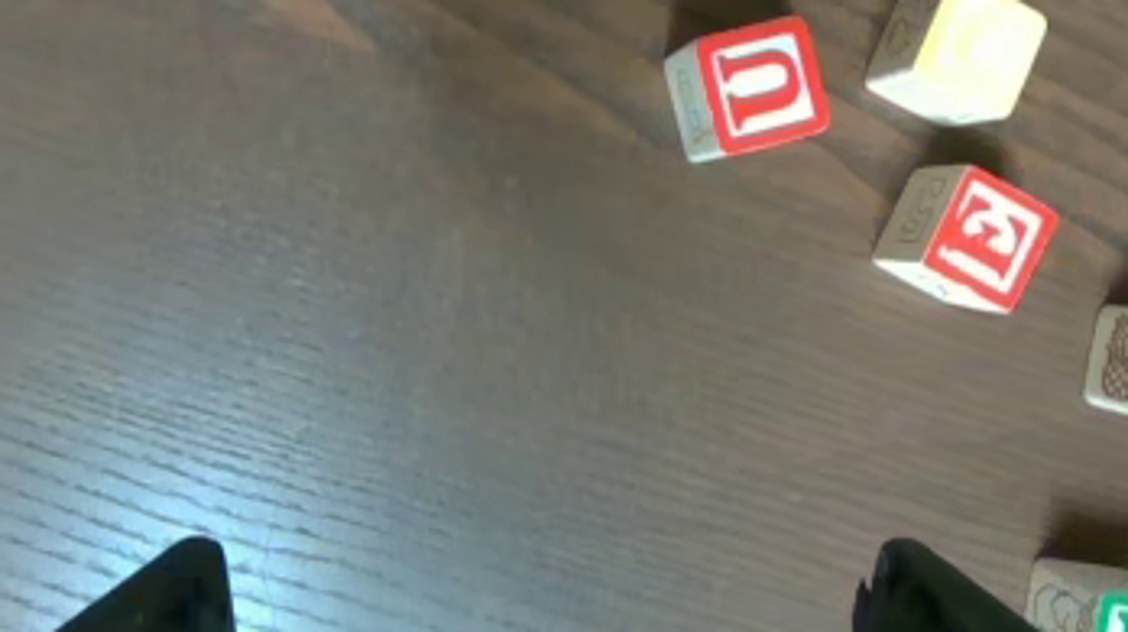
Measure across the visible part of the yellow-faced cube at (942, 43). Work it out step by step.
Actual span ≈ 3.7 cm
Edges: (893, 19), (1021, 83)
Apparent span = √((1021 - 893)² + (83 - 19)²) = 143 px
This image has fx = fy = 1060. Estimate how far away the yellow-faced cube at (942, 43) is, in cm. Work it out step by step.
Depth = focal length · actual span / apparent span = 1060 · 3.7 / 143 = 27.4 cm
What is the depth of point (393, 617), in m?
0.28
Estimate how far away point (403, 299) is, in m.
0.28
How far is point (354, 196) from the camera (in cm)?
27.9
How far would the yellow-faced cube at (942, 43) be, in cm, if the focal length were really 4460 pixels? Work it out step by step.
Depth = focal length · actual span / apparent span = 4460 · 3.7 / 143 = 115.4 cm
